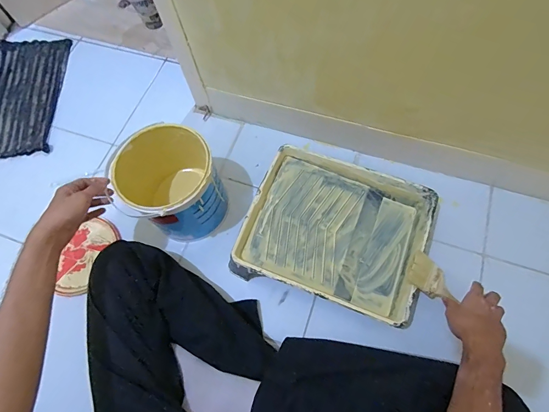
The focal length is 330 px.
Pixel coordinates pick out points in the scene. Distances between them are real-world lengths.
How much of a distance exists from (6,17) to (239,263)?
3.569ft

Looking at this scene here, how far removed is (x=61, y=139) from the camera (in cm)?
86.0

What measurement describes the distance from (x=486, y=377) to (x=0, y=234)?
1.01 m

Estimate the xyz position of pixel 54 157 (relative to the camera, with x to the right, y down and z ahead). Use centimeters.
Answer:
(-56.4, -12.5, 85.2)

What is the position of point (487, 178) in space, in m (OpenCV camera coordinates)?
(0.469, -0.060, 0.730)

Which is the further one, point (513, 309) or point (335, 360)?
point (513, 309)

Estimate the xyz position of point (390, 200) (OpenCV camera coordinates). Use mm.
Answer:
(251, -11, 722)

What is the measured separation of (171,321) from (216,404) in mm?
155

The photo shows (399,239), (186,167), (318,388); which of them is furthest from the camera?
(186,167)

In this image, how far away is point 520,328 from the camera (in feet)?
2.16

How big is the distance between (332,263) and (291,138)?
1.116ft

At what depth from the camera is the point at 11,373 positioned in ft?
1.29

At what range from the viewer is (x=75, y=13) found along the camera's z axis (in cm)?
108.7

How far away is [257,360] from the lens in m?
0.58

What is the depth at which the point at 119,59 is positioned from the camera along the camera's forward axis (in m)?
0.94

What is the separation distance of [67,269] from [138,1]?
738 millimetres

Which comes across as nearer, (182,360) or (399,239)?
(182,360)

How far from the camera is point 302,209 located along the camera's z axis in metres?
0.70

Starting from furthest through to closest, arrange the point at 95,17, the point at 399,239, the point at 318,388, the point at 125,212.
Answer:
the point at 95,17 > the point at 399,239 > the point at 125,212 > the point at 318,388

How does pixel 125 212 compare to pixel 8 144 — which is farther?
pixel 8 144

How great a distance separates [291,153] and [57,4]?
0.96 metres

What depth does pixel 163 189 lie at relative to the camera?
764 mm

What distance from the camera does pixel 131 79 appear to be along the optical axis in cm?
90.9
